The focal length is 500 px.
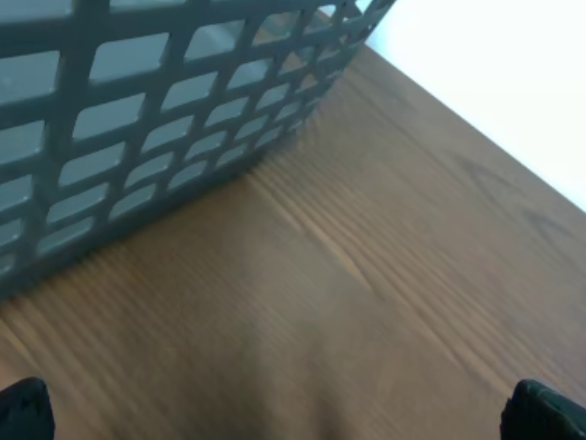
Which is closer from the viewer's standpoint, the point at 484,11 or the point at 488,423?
the point at 488,423

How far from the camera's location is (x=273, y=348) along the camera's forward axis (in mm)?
270

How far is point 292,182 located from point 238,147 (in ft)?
0.305

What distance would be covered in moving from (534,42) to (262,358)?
0.461 meters

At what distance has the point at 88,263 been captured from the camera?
253 mm

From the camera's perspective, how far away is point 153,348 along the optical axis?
0.239 metres

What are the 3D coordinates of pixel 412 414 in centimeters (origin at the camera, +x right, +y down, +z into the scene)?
(6.7, 11.0, 28.2)

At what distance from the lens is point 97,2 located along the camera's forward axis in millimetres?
113

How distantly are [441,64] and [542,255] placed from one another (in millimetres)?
252

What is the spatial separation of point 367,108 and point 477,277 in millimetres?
200

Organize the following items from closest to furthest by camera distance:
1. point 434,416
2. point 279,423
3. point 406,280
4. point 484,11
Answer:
point 279,423 → point 434,416 → point 406,280 → point 484,11

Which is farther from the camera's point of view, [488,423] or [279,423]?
[488,423]

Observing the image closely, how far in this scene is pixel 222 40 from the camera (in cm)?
18.4

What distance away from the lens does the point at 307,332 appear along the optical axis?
287mm

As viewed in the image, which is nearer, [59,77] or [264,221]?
[59,77]

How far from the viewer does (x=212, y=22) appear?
0.511ft

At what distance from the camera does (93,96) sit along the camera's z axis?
0.138 meters

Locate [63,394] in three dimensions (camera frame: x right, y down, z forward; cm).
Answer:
(-9.7, 7.4, 20.7)

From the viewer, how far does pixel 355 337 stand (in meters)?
0.301

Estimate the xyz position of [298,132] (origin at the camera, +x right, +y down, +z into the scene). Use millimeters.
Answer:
(4, -73, 419)

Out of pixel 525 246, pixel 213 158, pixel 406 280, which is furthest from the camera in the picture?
pixel 525 246
